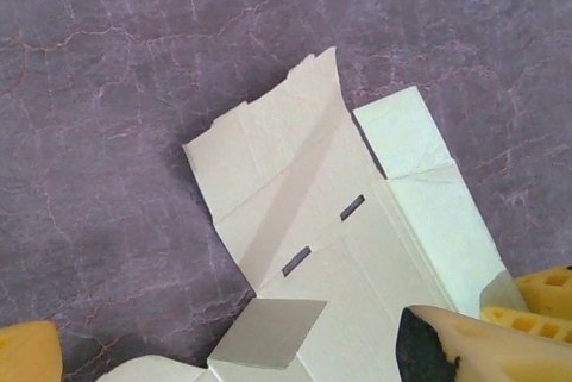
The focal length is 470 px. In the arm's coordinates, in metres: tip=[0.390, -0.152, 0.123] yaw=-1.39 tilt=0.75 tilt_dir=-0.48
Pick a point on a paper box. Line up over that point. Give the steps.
Paper box: pixel (347, 264)
Where the gripper would land: (96, 274)
Offset right in the picture ≈ 0.132 m
Offset up in the picture ≈ -0.004 m
Picture right, in the arm's axes = (cos(yaw), sin(yaw)) = (cos(-1.39), sin(-1.39)) = (0.180, -0.984)
Picture up, in the arm's axes = (-sin(yaw), cos(yaw)) = (0.984, 0.180)
Move = offset right × picture right + offset up × picture up = 0.132 × (0.180, -0.984) + (-0.004) × (0.984, 0.180) = (0.020, -0.131) m
Target = tip + move = (0.390, -0.152) + (0.020, -0.131) = (0.410, -0.283) m
Distance to move = √(0.020² + (-0.131)²) = 0.133 m
Lined up before the move (within 0.02 m)? 0.133 ≥ 0.02, so no
